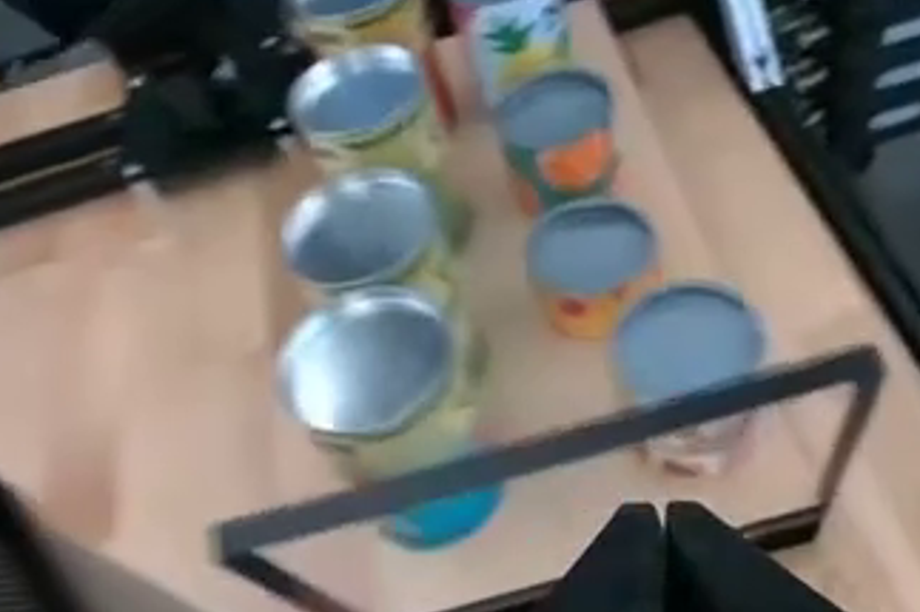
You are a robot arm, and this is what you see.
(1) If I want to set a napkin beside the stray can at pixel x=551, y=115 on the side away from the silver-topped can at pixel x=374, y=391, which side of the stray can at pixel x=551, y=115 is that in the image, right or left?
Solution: right
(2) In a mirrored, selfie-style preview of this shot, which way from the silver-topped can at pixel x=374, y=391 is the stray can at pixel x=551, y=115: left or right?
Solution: left
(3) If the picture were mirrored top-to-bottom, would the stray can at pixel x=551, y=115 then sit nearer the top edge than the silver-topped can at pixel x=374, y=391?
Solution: no
